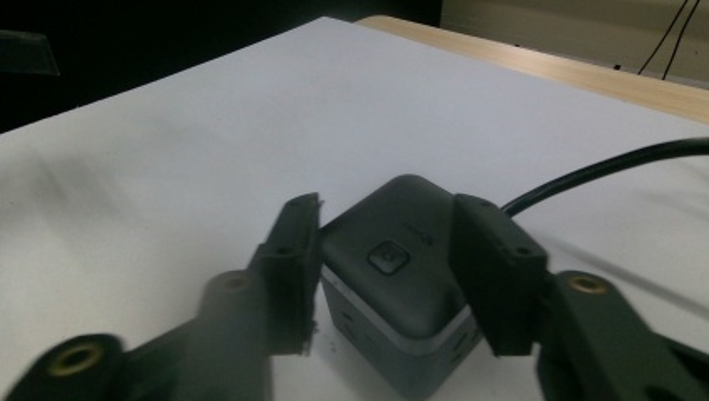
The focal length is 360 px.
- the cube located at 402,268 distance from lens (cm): 12.5
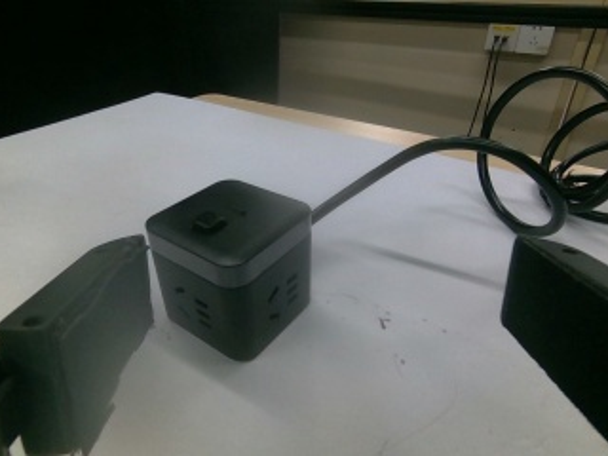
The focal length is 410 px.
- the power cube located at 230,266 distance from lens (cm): 15.9
